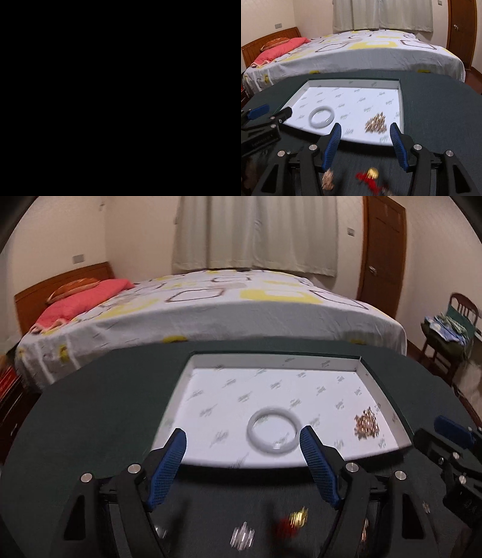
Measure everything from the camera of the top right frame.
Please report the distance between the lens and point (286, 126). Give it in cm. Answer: ~21.7 centimetres.
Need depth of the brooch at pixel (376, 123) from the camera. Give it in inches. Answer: ~8.7 inches.
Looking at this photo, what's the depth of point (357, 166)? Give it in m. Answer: ~0.168 metres.
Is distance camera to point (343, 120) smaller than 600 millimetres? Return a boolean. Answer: True
